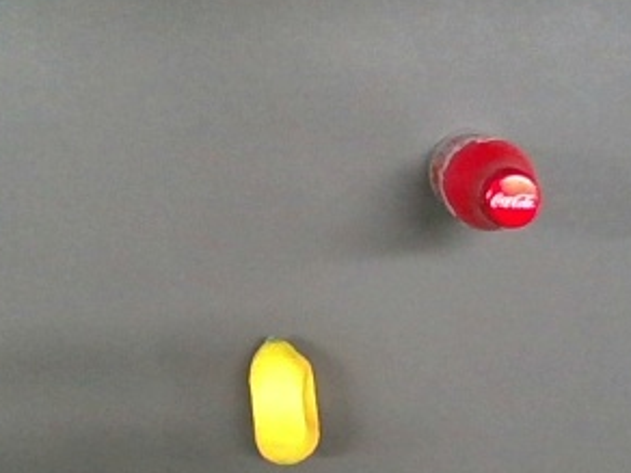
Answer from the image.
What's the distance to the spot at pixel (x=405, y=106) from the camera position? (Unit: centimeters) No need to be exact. about 56 cm
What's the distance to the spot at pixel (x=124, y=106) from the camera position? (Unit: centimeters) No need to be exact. about 57 cm
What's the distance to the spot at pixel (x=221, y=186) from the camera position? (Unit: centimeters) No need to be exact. about 58 cm
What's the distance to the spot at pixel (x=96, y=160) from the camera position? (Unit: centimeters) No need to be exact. about 57 cm
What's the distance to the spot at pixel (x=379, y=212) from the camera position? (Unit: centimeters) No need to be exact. about 58 cm
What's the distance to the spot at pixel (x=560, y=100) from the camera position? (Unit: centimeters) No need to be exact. about 56 cm
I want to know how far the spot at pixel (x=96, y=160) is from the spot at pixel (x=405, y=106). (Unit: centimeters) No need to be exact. about 21 cm
